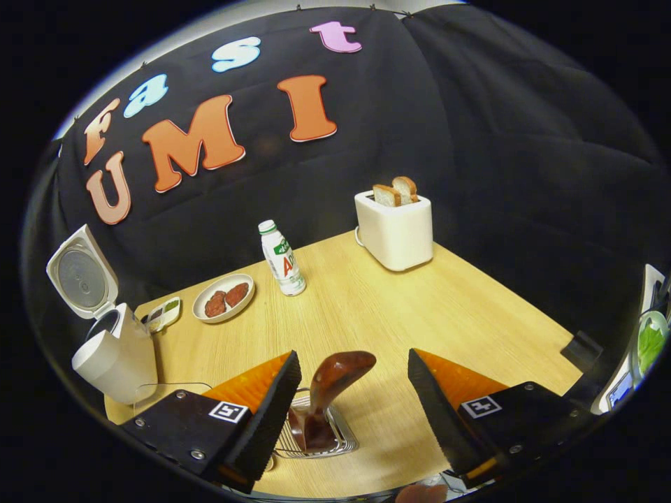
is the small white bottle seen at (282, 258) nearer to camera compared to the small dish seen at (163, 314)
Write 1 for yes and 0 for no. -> 1
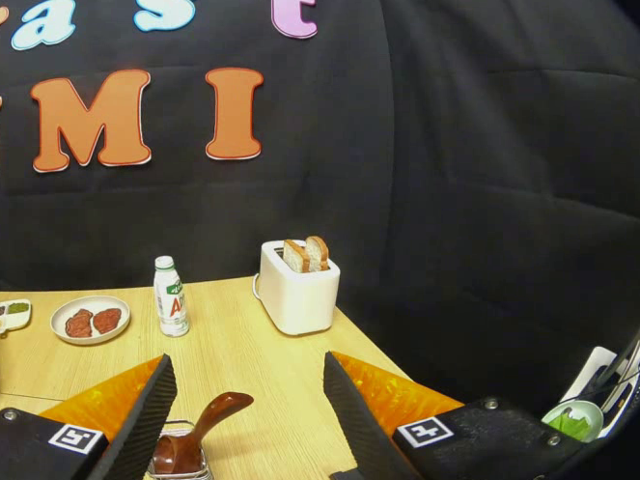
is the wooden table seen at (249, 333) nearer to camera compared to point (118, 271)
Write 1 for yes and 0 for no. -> 1
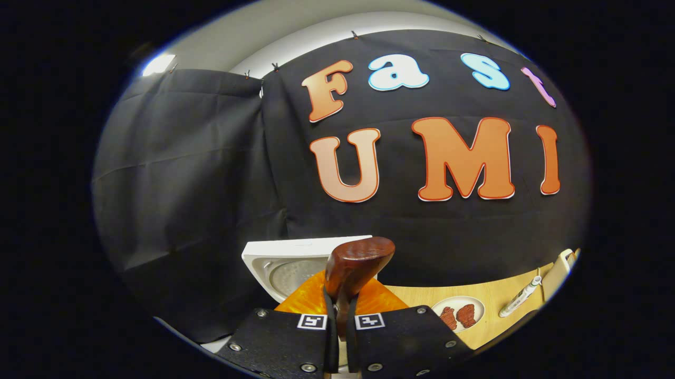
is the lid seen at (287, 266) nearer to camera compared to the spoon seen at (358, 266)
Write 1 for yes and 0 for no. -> 0
